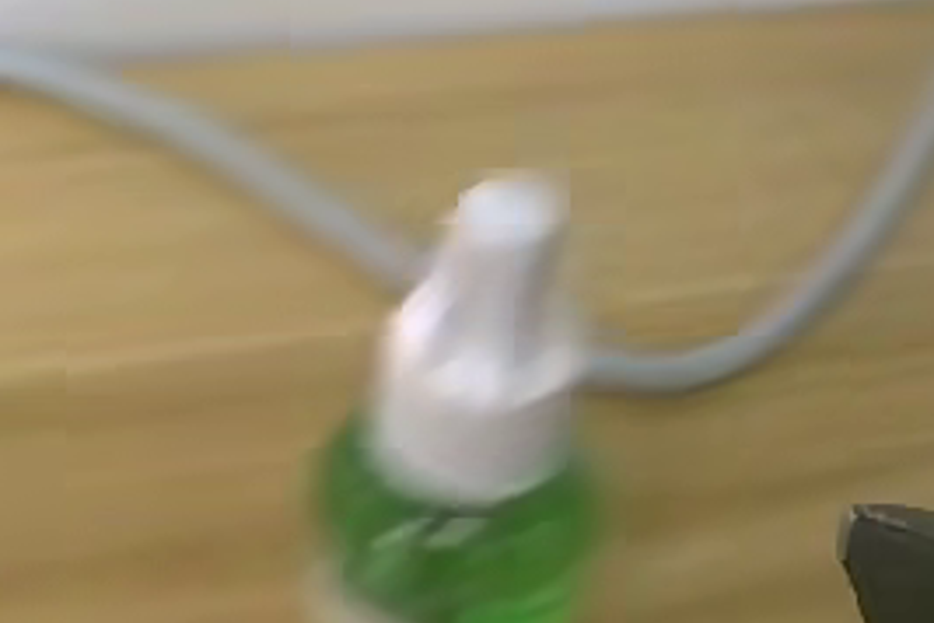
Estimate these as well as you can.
the white cap aperture needed (cm):
2.4
longest side of the white cap (cm):
4.1
